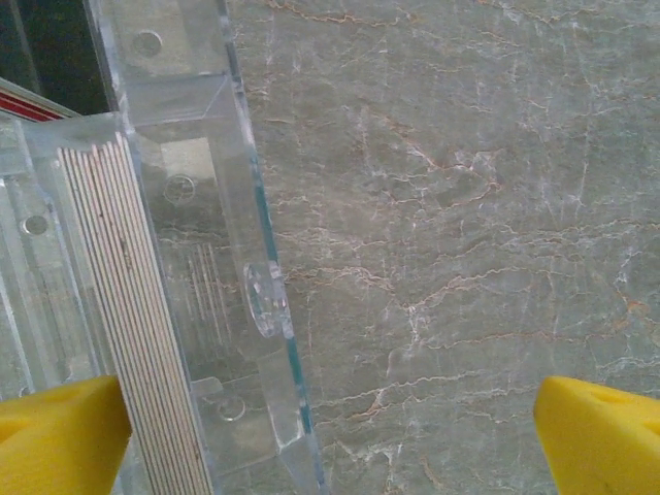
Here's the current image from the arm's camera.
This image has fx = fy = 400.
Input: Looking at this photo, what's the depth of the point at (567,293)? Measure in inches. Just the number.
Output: 9
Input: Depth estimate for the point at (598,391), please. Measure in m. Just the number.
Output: 0.08
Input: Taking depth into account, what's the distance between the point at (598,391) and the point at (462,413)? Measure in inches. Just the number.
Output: 6
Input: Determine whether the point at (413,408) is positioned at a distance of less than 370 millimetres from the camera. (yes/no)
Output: Yes
